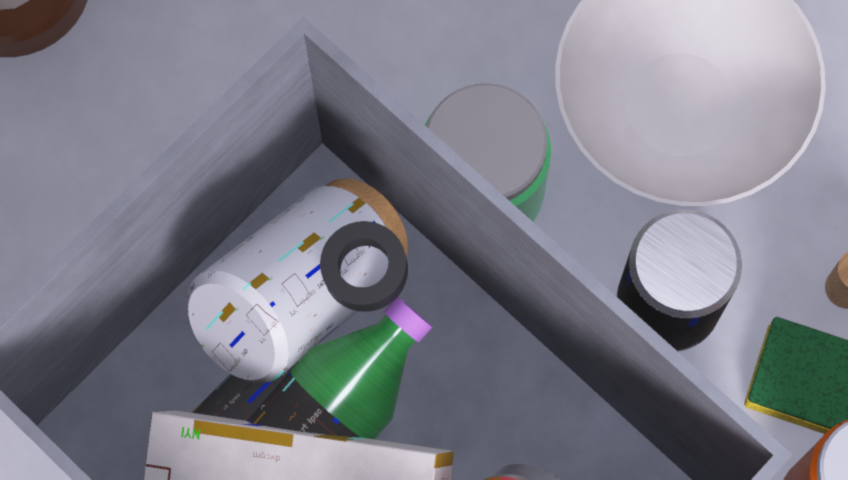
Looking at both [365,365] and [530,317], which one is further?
[530,317]

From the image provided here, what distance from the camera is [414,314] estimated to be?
1.310 metres

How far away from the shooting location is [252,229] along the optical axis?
1.476m

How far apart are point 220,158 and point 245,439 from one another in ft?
0.604

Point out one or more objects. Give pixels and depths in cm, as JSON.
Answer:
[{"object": "can", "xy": [681, 275], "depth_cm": 135.4}, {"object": "jar", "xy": [285, 283], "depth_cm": 130.1}]

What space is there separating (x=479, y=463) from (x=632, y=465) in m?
0.105

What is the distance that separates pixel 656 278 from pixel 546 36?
0.247m

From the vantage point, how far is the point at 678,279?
1354mm

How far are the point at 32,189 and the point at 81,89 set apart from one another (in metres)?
0.082

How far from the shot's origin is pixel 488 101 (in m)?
1.388

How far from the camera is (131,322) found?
1439mm

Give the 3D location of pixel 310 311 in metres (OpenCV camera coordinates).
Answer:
(-0.072, 0.045, 1.310)

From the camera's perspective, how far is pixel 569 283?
126.3 centimetres

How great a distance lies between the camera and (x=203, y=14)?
1.524 metres

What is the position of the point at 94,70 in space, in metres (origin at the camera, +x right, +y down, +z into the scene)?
(-0.241, -0.124, 1.513)

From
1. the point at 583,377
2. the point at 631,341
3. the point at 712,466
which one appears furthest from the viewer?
the point at 583,377

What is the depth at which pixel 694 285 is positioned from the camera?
135.2 cm

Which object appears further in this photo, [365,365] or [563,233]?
[563,233]
